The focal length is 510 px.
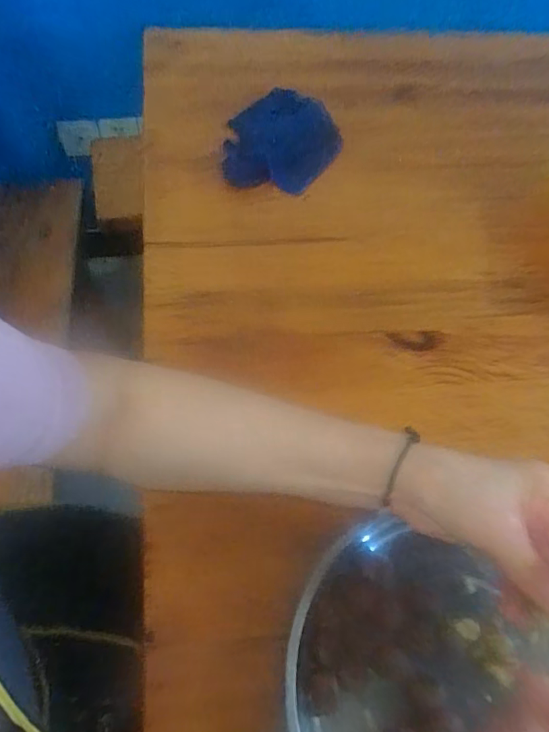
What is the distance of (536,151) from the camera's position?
2.106ft

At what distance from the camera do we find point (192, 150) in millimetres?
582

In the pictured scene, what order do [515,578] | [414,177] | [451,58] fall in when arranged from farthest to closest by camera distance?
[451,58], [414,177], [515,578]

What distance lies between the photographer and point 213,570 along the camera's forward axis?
359 mm

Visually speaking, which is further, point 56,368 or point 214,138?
point 214,138

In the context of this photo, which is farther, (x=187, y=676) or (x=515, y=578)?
(x=187, y=676)

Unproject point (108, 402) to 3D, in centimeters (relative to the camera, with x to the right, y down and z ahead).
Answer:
(-11.0, 2.4, 33.9)

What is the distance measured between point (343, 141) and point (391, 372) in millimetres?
304

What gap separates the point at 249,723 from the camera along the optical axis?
31.0 centimetres

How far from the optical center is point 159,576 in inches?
13.96

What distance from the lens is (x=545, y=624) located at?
0.283m

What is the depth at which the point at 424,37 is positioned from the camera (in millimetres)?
752

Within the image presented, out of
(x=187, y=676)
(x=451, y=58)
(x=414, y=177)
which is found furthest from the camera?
(x=451, y=58)

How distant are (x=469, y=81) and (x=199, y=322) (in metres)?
0.543

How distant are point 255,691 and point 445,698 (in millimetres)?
123

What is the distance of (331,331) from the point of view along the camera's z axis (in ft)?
1.573

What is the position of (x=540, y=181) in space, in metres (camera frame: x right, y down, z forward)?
(0.319, -0.221, 0.617)

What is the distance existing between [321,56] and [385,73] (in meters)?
0.089

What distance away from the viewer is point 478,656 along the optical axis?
34.3cm

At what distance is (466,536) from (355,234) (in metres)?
0.342

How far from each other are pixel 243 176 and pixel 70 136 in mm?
762

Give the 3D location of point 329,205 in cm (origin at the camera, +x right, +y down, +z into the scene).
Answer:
(6.0, -17.5, 56.3)
